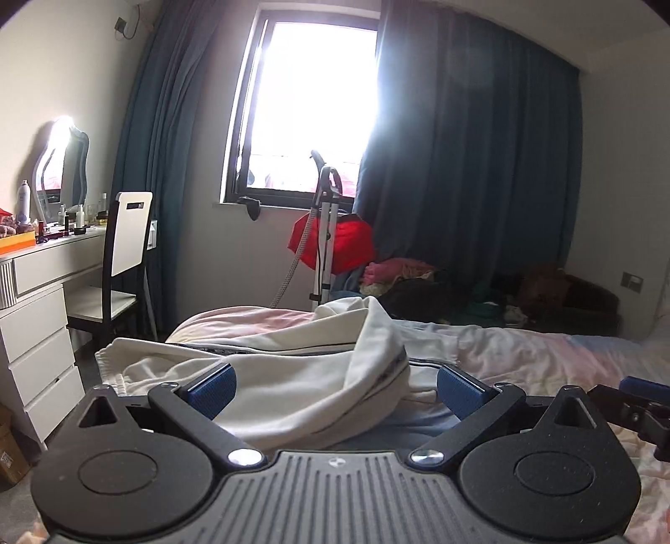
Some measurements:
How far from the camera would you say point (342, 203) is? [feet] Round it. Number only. 6
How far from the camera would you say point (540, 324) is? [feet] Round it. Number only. 4
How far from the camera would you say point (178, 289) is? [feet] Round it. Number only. 6
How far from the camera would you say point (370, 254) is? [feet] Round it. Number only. 5
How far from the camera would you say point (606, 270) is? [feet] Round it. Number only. 5
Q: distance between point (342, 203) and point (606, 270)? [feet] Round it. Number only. 6
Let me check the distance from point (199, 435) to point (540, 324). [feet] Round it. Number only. 5
